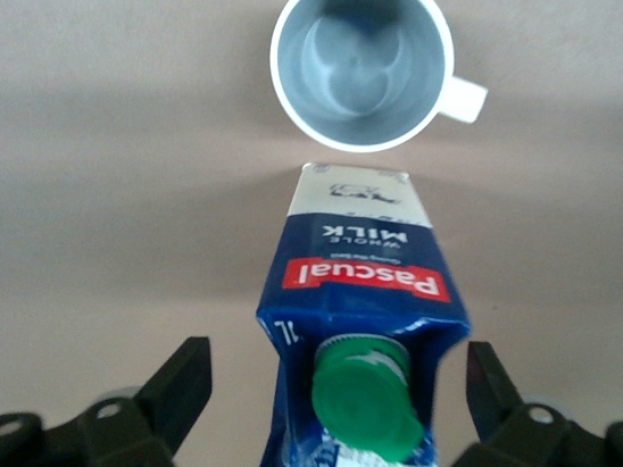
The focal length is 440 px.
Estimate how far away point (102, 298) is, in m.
0.336
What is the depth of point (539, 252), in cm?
33.9
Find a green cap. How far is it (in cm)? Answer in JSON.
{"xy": [362, 403], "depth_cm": 12.8}
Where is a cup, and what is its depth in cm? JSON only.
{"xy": [362, 63], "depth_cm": 28.7}
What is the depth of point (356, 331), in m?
0.137
